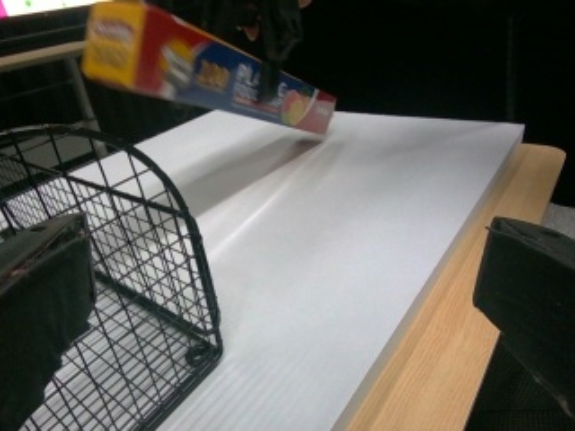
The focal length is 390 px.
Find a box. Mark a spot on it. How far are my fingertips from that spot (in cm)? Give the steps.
Where the fingertips would meet: at (282, 222), depth: about 11.2 cm
Box: at (153, 58), depth: about 27.0 cm
Forward = object depth - fingertip depth = 27.0 - 11.2 = 15.8 cm
Right of the fingertips: about -7.6 cm
Down from the fingertips: about -11.2 cm
Distance = sqrt(forward^2 + right^2 + down^2) = sqrt(15.8^2 + (-7.6)^2 + (-11.2)^2) = 20.8 cm
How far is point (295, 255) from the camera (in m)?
0.324
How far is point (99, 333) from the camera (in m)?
0.275
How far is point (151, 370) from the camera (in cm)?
23.7
